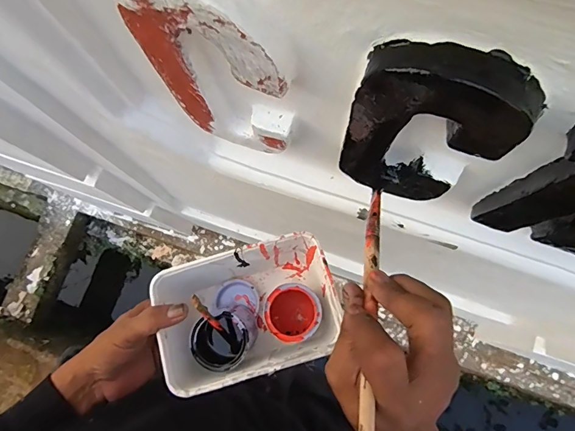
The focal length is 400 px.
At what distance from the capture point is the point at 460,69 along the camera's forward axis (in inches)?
6.99

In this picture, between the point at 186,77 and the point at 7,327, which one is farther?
the point at 7,327

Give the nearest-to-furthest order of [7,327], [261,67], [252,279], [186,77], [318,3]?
[318,3] < [261,67] < [186,77] < [252,279] < [7,327]

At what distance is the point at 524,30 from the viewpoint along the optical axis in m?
0.16

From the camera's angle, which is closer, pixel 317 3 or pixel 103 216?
pixel 317 3

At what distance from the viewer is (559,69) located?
0.571 ft

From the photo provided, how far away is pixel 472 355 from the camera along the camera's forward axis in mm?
1381

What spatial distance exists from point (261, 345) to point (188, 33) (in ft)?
1.06

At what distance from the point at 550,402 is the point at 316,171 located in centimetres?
155.2

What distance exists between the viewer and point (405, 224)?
17.05 inches

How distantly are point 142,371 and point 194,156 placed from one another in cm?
23.4

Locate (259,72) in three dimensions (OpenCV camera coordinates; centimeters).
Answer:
(-1.6, -8.2, 23.2)

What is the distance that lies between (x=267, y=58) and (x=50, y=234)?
149.0cm

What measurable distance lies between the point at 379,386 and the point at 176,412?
0.21 metres

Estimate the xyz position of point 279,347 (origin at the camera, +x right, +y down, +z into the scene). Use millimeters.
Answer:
(-8, 143, 437)

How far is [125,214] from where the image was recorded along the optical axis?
142.7 centimetres

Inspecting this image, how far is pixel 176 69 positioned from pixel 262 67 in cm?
7.7

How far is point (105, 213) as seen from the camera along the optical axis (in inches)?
57.21

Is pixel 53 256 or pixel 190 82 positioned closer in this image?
pixel 190 82

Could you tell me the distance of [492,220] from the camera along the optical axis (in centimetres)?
34.0

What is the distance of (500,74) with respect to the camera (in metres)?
0.18

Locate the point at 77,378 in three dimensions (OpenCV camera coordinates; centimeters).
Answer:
(-20.1, 15.6, 38.7)

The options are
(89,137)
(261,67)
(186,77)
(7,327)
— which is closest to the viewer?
(261,67)
